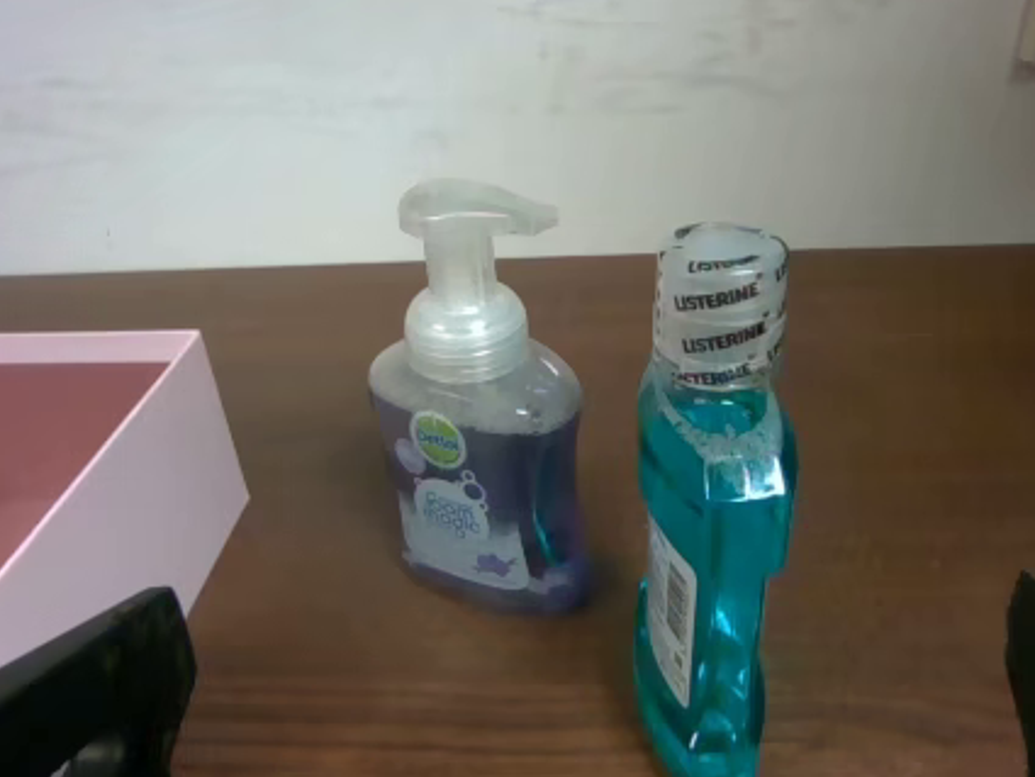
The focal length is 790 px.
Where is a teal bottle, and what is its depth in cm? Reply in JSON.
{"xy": [717, 442], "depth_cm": 19.0}
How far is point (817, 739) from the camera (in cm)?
26.5
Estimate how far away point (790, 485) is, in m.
0.188
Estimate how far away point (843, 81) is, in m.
0.554
